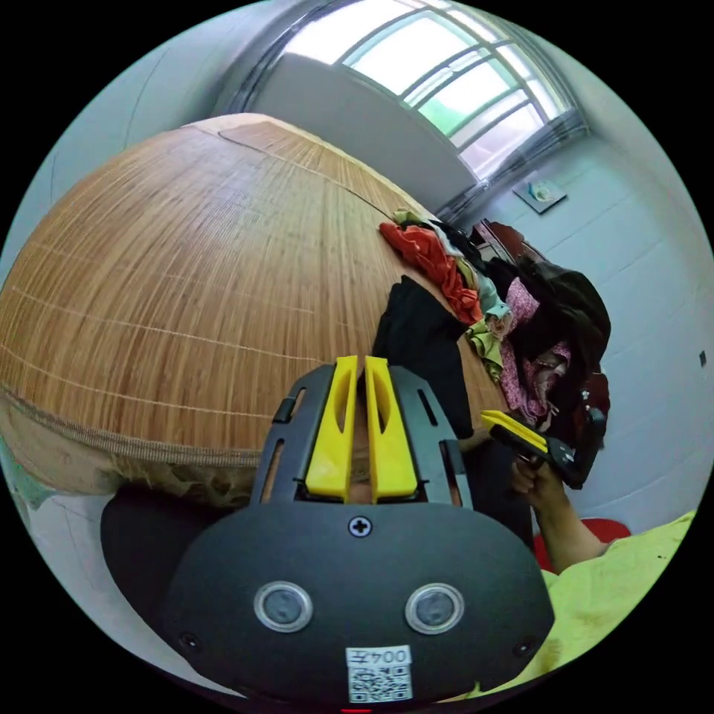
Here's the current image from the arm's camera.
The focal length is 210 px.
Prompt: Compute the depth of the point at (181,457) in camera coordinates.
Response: 13.0 centimeters

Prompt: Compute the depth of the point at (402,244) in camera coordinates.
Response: 55.5 centimeters

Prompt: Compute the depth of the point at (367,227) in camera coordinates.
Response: 54.2 centimeters

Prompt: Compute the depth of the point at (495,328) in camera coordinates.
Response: 67.5 centimeters

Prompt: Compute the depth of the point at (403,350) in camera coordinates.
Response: 35.1 centimeters

